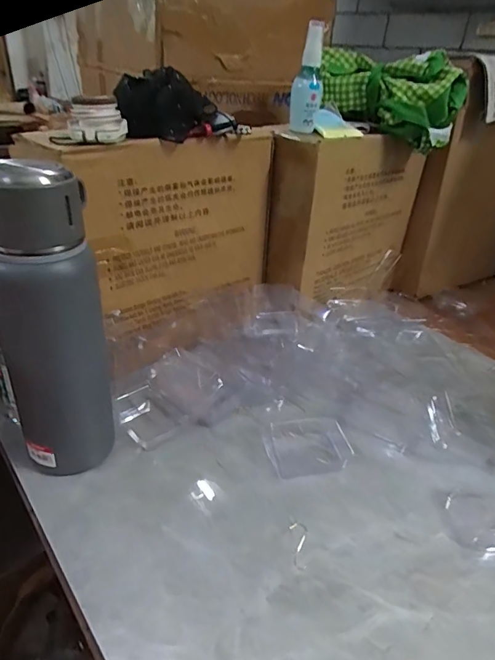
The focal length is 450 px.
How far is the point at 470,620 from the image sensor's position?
0.341 metres

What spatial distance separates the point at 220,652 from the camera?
311 millimetres

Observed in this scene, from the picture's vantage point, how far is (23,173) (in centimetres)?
30.5

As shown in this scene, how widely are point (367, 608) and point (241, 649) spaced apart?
10.0 cm

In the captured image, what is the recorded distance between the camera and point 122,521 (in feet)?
1.305

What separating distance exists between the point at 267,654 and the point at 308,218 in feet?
1.535

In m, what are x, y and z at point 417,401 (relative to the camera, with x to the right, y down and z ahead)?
(0.209, 0.087, 0.555)

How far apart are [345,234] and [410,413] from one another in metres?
0.279

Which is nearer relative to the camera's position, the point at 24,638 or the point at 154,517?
the point at 154,517

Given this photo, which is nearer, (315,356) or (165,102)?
(165,102)

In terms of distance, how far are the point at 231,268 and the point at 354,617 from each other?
1.415 ft

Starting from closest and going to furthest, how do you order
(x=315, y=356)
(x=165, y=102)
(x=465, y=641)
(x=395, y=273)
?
(x=465, y=641)
(x=165, y=102)
(x=315, y=356)
(x=395, y=273)

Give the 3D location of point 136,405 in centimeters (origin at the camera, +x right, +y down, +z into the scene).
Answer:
(-12.8, 8.7, 52.0)

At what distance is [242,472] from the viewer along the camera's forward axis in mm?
453

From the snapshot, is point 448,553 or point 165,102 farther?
point 165,102

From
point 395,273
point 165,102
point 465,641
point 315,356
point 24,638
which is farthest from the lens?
point 395,273

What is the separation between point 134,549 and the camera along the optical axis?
1.238 ft

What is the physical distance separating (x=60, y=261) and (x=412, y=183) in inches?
23.76

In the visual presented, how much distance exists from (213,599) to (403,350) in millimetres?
437

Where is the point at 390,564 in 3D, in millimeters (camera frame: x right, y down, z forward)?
(118, 195, 375)

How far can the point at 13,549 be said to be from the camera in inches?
25.97

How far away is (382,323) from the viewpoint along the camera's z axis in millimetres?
687

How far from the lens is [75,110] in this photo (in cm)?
41.8
